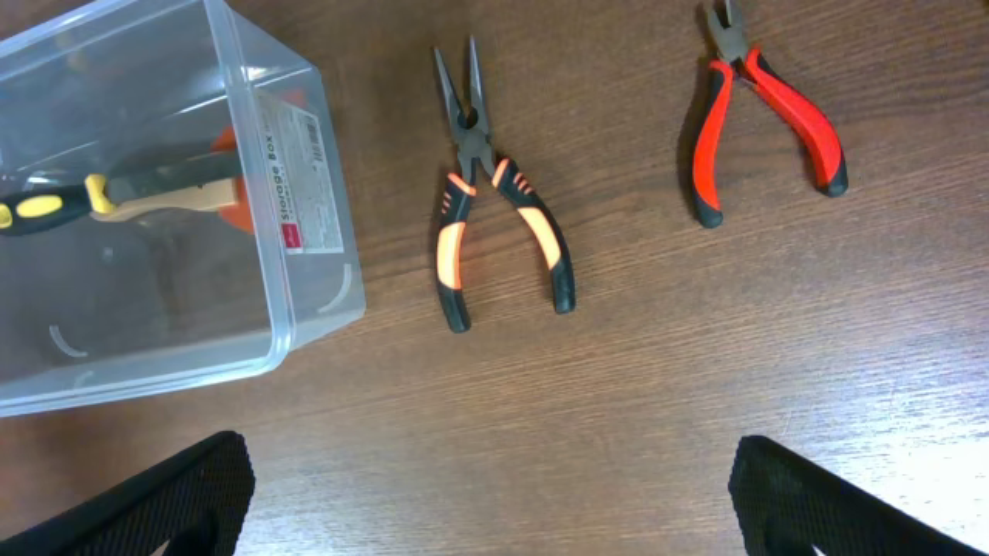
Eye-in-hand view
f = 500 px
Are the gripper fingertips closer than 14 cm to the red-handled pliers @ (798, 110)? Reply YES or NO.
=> NO.
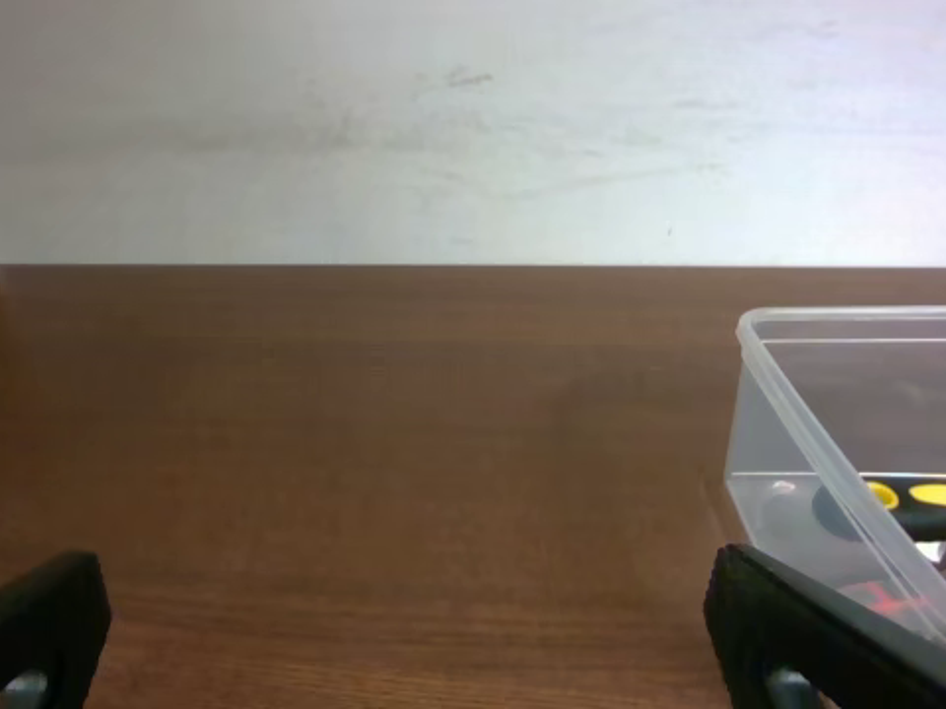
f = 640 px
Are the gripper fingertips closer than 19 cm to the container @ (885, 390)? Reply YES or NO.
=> NO.
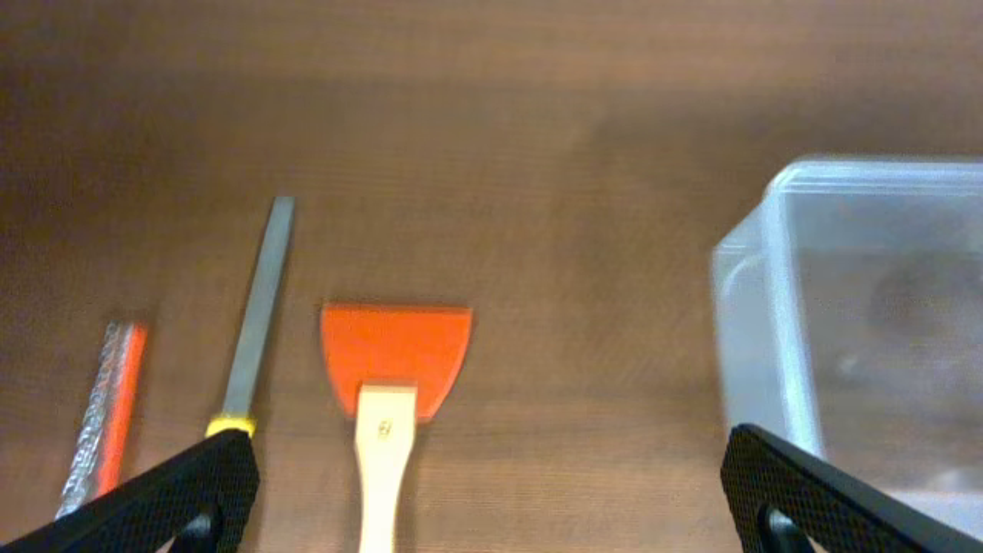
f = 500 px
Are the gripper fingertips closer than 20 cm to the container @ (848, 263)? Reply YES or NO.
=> NO.
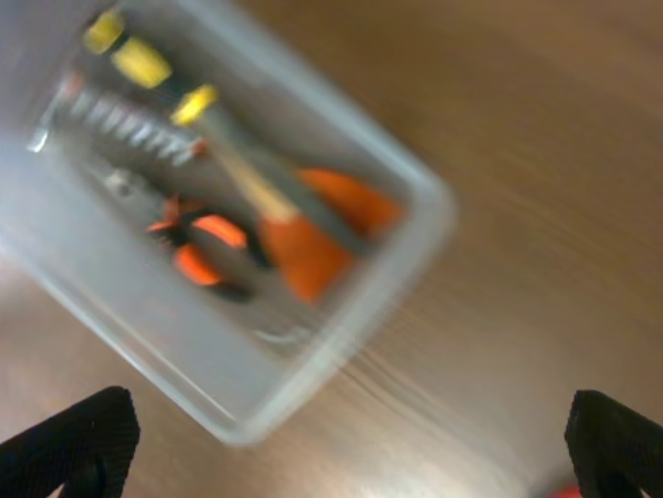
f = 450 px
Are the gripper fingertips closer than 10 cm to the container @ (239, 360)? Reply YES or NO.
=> NO.
